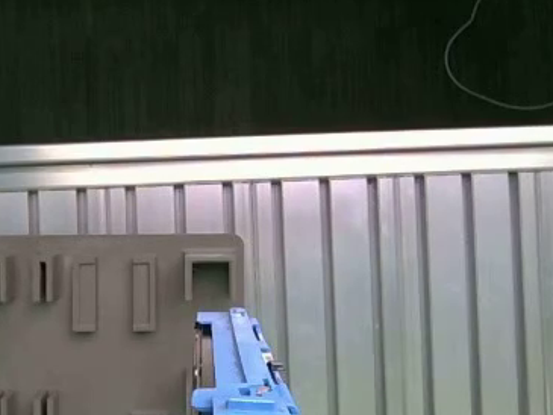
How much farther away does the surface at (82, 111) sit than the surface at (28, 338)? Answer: Around 79.9 cm.
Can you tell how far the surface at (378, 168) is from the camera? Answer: Around 50.8 cm.
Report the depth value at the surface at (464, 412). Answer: Around 52.3 cm.
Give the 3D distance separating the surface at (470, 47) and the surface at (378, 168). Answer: Around 100.1 cm.
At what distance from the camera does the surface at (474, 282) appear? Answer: Around 52.2 cm.
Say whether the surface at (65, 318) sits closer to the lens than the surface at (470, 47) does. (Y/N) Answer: Y.
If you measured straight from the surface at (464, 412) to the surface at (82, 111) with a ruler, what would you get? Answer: Around 100.9 cm.
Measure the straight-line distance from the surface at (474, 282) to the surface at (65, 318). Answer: Around 33.7 cm.
